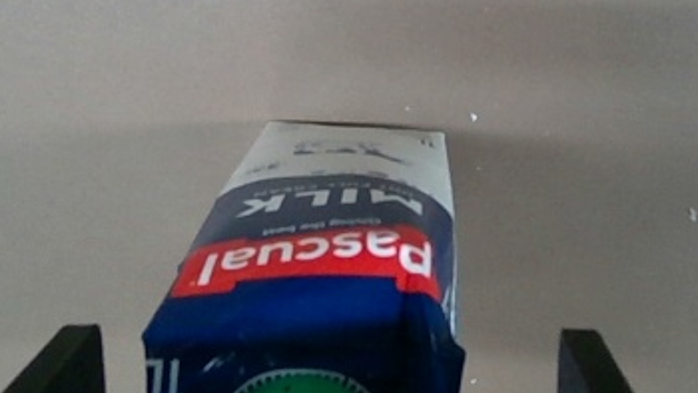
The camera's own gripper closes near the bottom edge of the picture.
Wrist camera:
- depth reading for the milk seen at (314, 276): 155 millimeters
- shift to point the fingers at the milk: left: 3 millimeters, up: 24 millimeters
